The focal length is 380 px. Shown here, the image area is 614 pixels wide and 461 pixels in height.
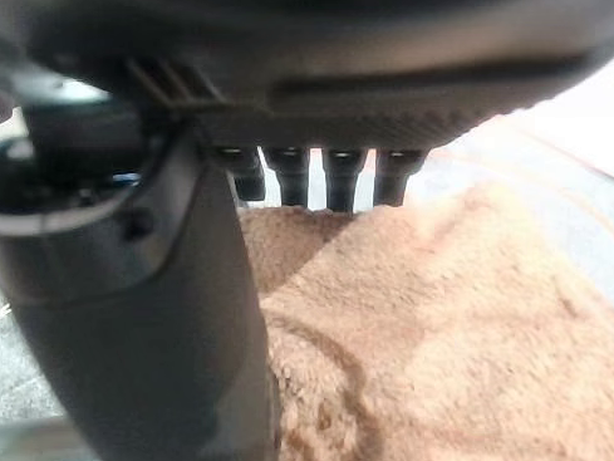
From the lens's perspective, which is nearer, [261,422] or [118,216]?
[118,216]

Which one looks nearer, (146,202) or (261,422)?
(146,202)

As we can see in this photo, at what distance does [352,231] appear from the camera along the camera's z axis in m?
0.154

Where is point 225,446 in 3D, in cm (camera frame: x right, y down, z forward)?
(-1.7, 4.4, 7.6)

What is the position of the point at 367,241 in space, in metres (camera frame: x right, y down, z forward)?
(0.024, 0.005, 0.152)

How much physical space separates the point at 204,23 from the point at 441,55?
30 mm

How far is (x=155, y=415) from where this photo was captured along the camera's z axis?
62mm

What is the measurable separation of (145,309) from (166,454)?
3.4cm

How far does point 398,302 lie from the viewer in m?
0.143

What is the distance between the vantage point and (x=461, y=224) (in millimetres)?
166

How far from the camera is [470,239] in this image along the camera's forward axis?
0.529ft

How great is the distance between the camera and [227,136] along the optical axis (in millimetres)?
67

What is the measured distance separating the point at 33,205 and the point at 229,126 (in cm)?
3.0

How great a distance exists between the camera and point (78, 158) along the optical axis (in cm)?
5.2

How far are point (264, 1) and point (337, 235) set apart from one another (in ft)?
0.371

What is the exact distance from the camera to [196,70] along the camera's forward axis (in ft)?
0.168

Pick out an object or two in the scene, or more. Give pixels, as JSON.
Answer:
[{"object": "tan fleecy cloth", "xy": [477, 366]}]
